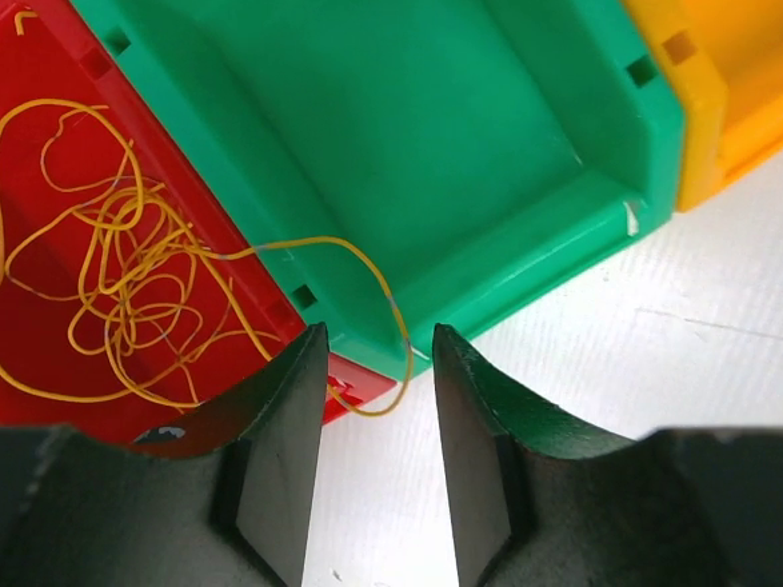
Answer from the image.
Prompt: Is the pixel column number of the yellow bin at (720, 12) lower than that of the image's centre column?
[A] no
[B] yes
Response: A

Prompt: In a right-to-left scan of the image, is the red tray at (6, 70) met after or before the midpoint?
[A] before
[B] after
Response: B

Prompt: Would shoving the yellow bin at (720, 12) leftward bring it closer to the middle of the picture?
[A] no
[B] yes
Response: B

